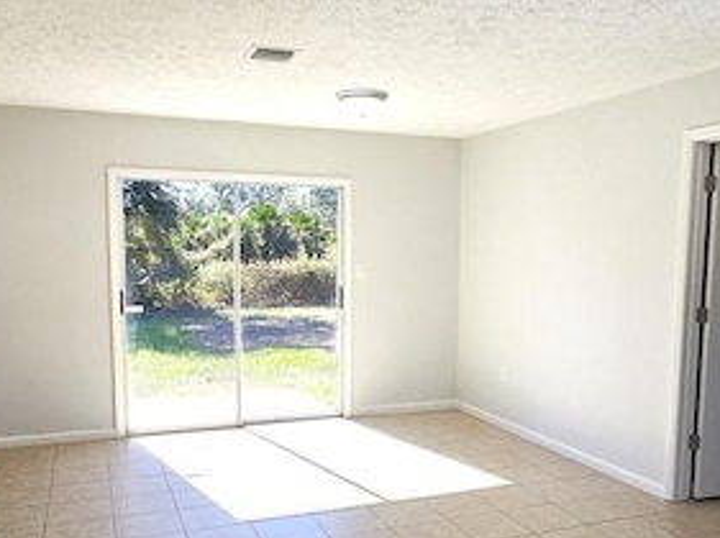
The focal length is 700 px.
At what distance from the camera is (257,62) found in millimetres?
3579

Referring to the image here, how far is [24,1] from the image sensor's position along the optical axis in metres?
2.74

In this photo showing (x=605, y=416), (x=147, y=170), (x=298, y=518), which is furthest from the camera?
(x=147, y=170)

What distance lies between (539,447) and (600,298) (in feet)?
4.01

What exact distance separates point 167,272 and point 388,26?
2.90m

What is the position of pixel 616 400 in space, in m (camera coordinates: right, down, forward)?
(1.58, 0.82, 4.20)

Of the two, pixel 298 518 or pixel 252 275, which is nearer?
pixel 298 518

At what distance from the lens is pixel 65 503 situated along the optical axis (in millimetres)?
3759

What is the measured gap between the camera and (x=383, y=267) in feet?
19.0

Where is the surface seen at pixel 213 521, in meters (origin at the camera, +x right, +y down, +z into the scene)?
(-0.75, 1.31, 3.52)

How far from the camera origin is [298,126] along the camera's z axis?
17.8ft

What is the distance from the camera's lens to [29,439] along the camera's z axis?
484 cm

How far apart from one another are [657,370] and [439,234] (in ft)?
8.02

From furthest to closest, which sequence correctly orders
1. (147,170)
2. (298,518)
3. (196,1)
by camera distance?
(147,170) > (298,518) > (196,1)

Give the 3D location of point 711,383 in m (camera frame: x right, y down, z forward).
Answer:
(1.94, 0.64, 3.77)

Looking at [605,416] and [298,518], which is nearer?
[298,518]

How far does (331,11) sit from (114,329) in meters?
3.09

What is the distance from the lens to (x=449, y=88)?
4.10 metres

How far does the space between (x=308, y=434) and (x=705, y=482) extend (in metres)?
2.71

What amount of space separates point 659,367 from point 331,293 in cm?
268

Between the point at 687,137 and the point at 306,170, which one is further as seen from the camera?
the point at 306,170

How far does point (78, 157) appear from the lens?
4884mm

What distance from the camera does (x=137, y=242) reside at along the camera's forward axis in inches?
202
